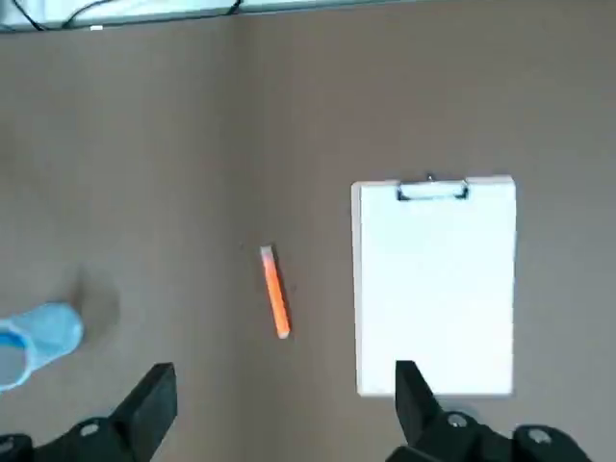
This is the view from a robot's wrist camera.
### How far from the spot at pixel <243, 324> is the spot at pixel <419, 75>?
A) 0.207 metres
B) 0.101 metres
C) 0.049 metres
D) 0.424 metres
D

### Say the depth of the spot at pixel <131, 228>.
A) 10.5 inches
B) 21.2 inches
B

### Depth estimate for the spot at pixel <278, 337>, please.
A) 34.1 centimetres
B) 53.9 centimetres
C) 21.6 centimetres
B

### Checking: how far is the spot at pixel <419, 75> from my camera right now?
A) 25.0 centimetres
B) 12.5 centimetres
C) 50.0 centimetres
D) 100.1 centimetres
C

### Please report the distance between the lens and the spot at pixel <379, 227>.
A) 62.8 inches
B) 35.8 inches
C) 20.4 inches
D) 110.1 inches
C

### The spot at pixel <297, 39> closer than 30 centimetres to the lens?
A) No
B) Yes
A

